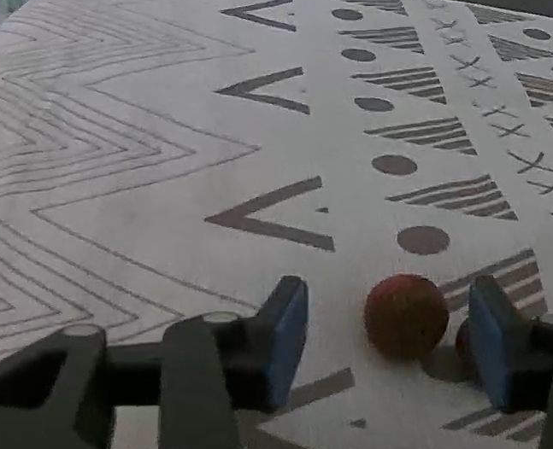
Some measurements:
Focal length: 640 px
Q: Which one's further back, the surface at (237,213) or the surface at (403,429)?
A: The surface at (237,213) lies farther out.
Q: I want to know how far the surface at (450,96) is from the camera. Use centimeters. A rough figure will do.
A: The depth is 30 cm.
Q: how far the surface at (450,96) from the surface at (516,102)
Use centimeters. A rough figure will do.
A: Estimated: 4 cm.
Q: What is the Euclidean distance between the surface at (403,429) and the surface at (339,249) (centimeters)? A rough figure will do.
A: Somewhere around 7 cm.
